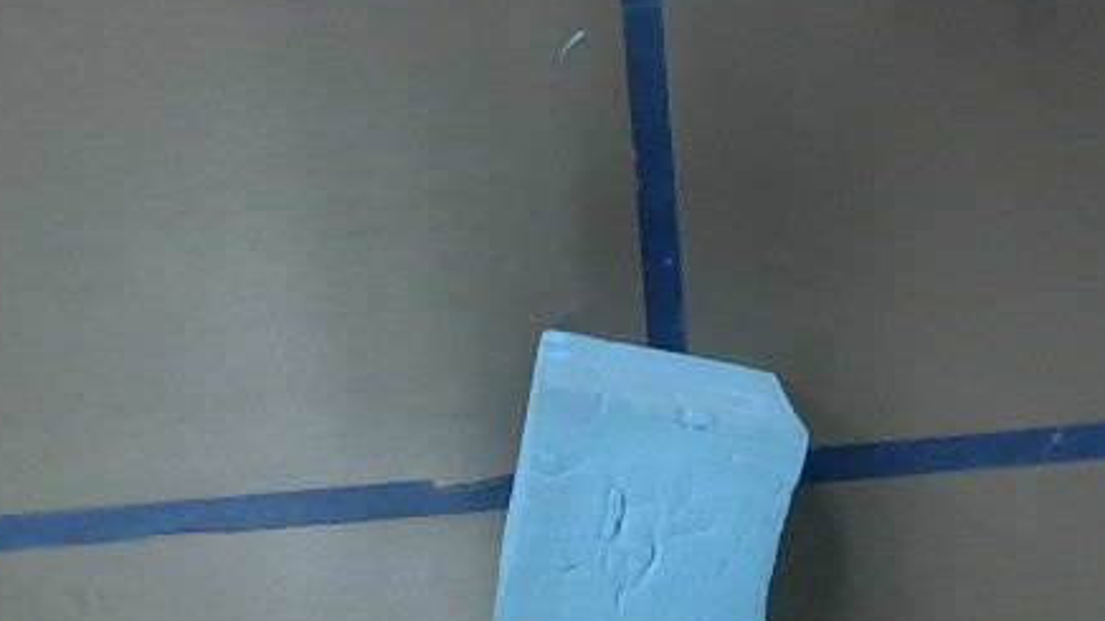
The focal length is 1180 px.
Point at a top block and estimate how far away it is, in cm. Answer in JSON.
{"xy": [657, 467], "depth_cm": 24.8}
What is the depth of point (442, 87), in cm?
29.2
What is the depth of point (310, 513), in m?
0.310
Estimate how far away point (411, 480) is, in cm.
30.9
